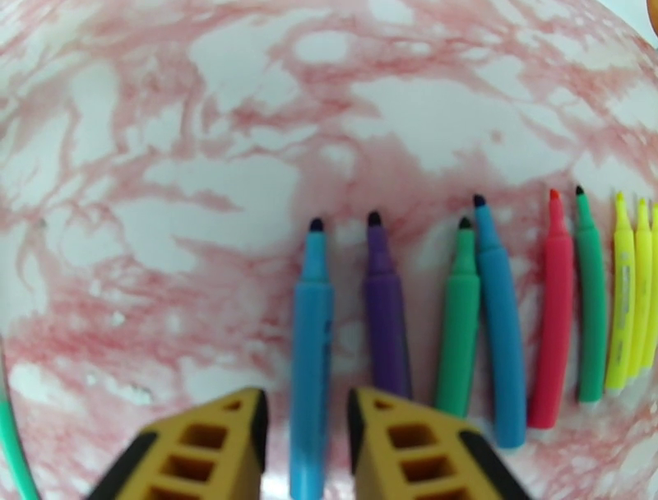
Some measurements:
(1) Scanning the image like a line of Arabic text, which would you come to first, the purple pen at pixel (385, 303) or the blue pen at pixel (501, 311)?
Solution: the blue pen
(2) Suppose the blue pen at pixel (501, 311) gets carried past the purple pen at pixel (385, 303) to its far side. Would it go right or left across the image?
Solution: left
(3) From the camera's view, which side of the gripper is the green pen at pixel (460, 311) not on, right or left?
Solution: left
